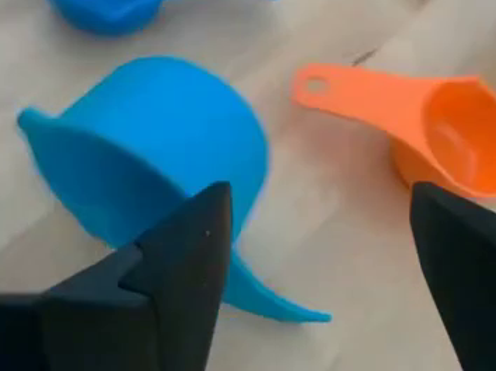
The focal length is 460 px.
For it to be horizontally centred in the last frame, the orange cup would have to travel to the left.
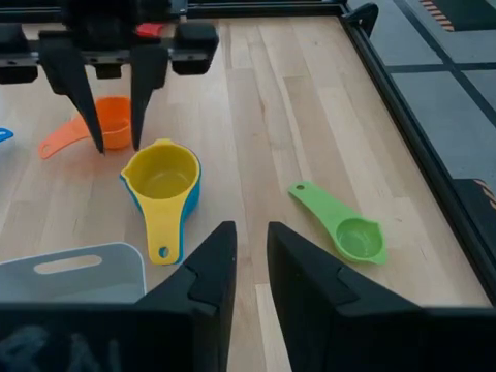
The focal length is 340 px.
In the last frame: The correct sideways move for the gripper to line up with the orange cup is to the left.
